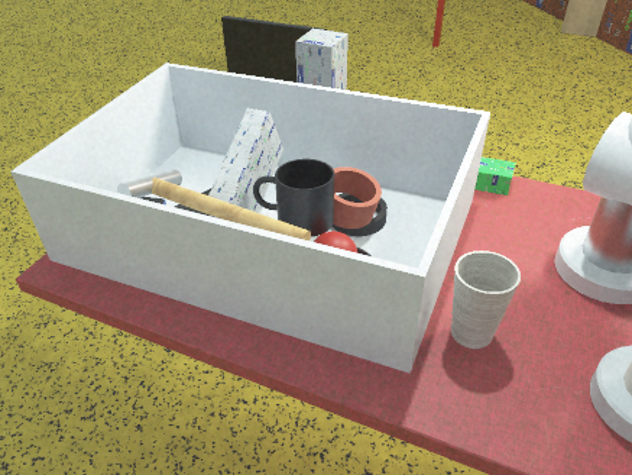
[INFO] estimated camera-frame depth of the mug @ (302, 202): 31.2 inches
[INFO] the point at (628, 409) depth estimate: 25.2 inches
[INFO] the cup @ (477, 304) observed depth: 27.2 inches
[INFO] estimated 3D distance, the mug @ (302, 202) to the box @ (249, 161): 4.3 inches
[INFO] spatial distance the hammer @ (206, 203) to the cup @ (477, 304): 15.1 inches
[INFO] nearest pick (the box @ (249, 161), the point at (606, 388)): The point at (606, 388)
